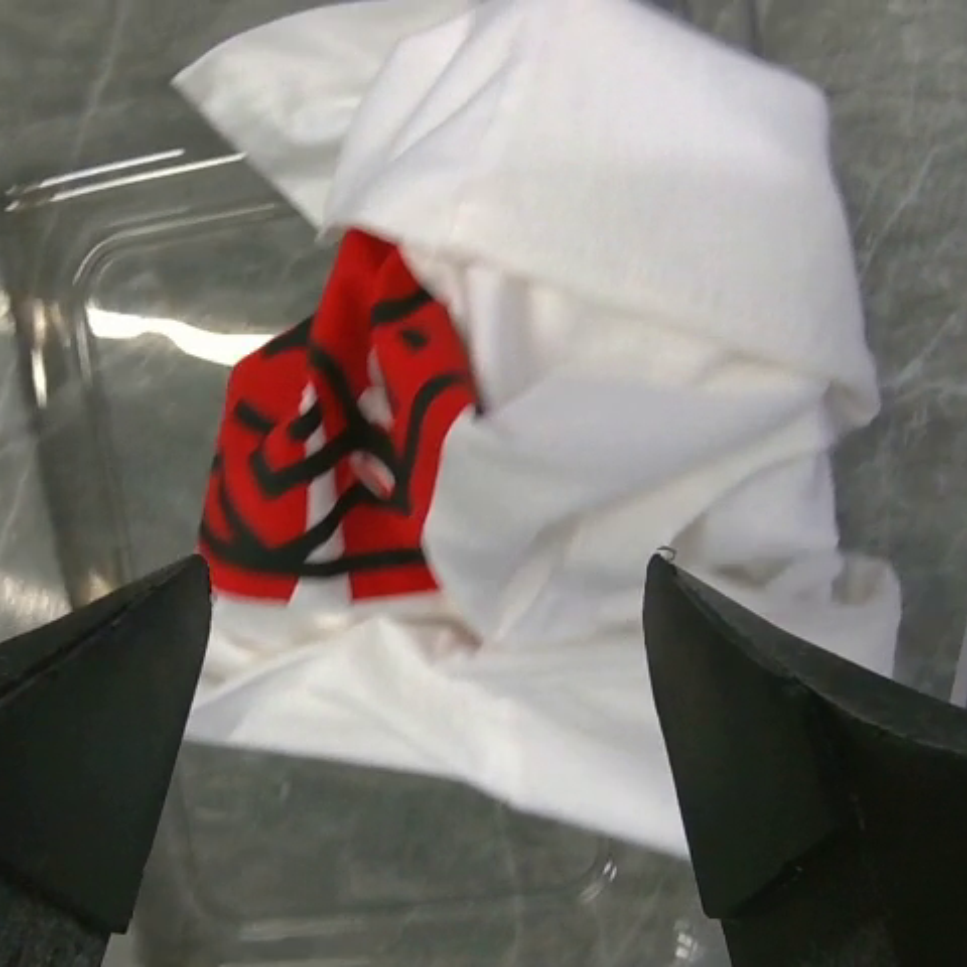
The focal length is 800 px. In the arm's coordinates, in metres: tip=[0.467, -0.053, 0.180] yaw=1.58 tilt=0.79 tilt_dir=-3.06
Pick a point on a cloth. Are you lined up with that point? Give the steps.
Cloth: pixel (603, 190)
Going straight down, the gripper lands at: (448, 533)
Gap right in the picture ≈ 0.038 m
Gap up in the picture ≈ 0.084 m
Picture right, in the arm's axes = (cos(yaw), sin(yaw)) = (cos(1.58), sin(1.58)) = (-0.009, 1.000)
Picture up, in the arm's axes = (-sin(yaw), cos(yaw)) = (-1.000, -0.009)
Move = gap right × picture right + gap up × picture up = 0.038 × (-0.009, 1.000) + 0.084 × (-1.000, -0.009) = (-0.084, 0.037) m
New position = tip + move = (0.467, -0.053) + (-0.084, 0.037) = (0.383, -0.016) m
Distance to move = √((-0.084)² + 0.037²) = 0.092 m
Lined up (within 0.02 m)? 0.092 ≥ 0.02, so no
